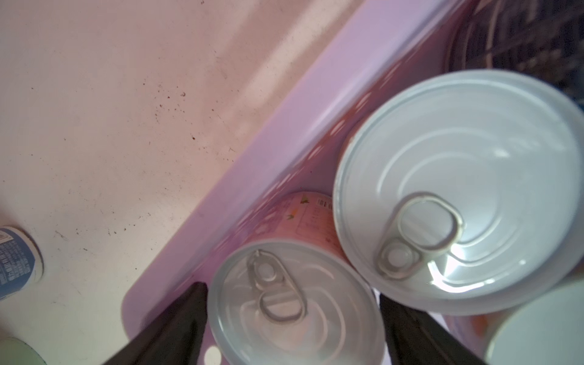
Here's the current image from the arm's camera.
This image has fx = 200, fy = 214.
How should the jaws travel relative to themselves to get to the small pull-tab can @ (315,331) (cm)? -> right by 1.0, then down by 0.4, then back by 1.3
